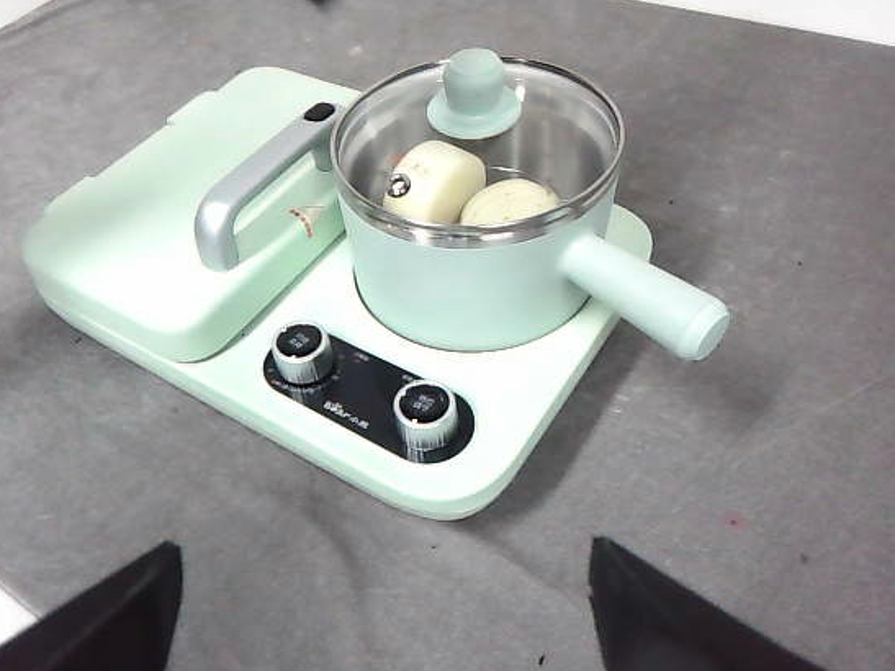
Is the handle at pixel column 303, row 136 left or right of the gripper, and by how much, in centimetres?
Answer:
5.0 centimetres left, roughly.
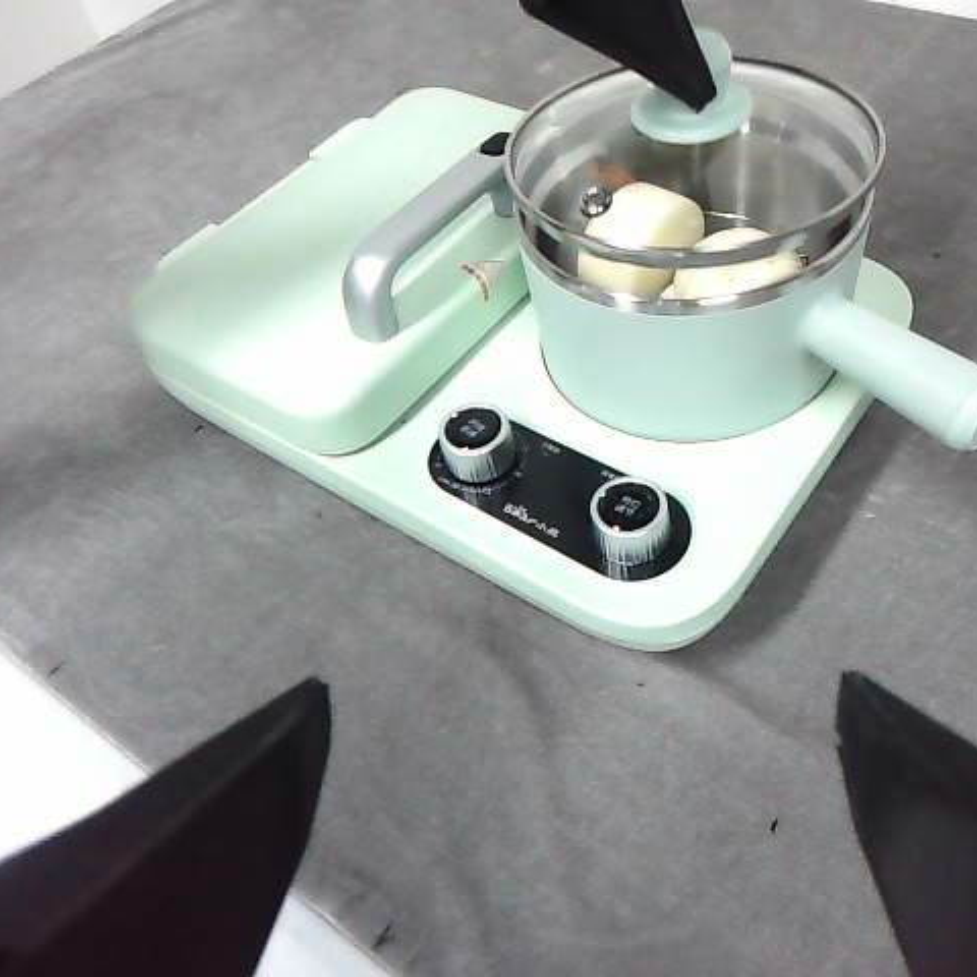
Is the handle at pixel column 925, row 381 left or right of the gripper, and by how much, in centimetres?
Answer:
13.0 centimetres right, roughly.
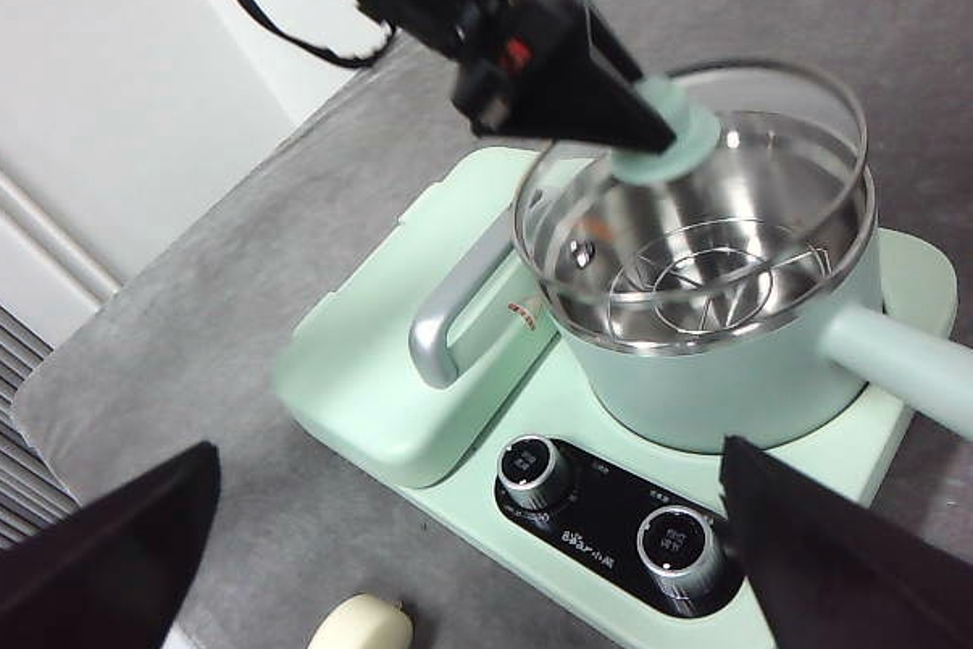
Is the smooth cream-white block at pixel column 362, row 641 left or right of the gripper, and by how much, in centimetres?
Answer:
5.7 centimetres left, roughly.
